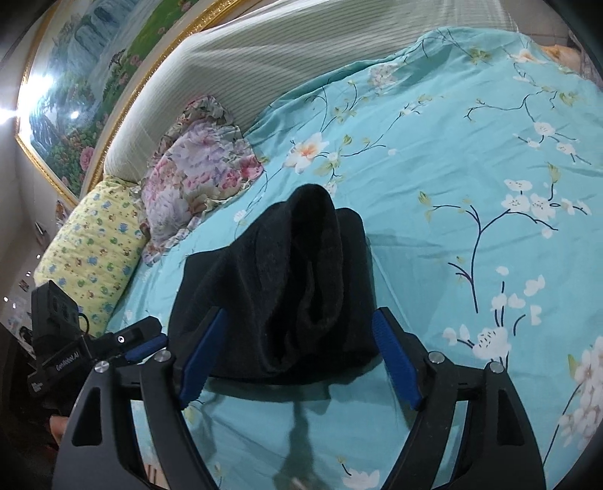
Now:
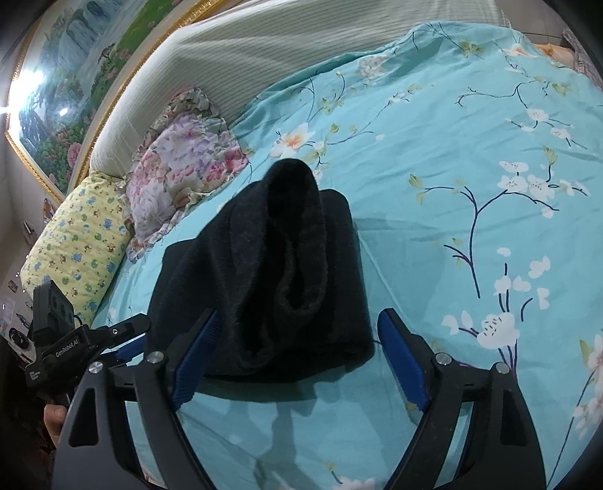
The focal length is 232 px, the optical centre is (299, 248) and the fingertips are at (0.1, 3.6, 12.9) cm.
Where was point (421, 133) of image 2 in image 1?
[432, 149]
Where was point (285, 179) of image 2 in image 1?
[305, 203]
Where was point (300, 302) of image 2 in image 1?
[318, 316]
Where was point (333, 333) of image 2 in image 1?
[347, 343]
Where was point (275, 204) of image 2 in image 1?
[296, 226]
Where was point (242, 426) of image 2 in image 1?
[262, 424]
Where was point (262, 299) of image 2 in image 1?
[285, 314]
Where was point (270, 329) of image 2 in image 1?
[292, 340]
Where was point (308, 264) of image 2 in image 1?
[326, 282]
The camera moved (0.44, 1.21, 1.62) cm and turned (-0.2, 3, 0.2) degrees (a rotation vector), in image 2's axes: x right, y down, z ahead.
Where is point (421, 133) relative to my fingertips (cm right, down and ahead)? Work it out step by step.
Same point in image 1: (432, 149)
Lens distortion: too large to triangulate
Estimated depth: about 20.4 cm
Right of the camera: about 13.3 cm
Down from the camera: about -12.5 cm
Offset = (right, down, depth) - fingertips = (13.3, -12.5, 20.4) - (0.1, 3.6, 12.9) = (13.2, -16.1, 7.5) cm
Between the fingers? no
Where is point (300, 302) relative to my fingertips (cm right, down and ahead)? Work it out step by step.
Same point in image 1: (318, 316)
Lens distortion: too large to triangulate
Estimated depth: about 11.3 cm
Right of the camera = (x - centre x) * depth / focal length = (300 - 299) * 11.3 / 232 = 0.0 cm
Down from the camera = (y - centre y) * depth / focal length = (302 - 248) * 11.3 / 232 = 2.6 cm
Offset = (right, down, depth) - fingertips = (0.0, 2.6, 11.3) - (0.1, 3.6, 12.9) = (-0.1, -1.0, -1.6) cm
Between the fingers? maybe
